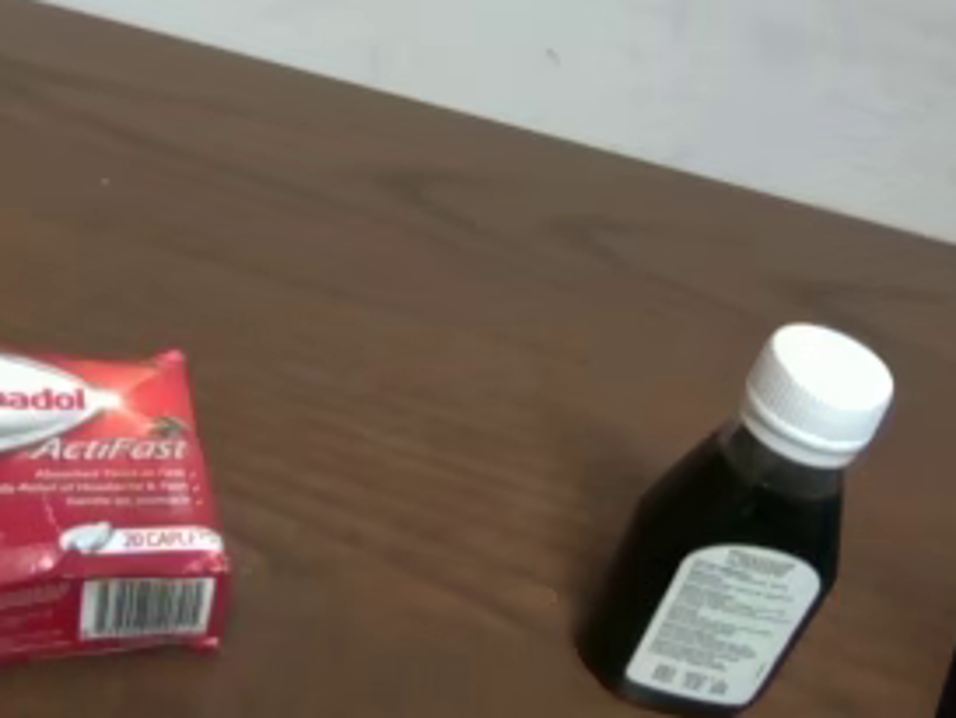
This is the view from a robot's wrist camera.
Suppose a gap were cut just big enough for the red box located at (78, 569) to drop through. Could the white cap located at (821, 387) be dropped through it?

yes

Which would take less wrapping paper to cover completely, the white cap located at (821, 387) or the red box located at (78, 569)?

the white cap

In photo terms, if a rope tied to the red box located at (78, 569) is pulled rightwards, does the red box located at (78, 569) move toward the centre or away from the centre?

toward the centre

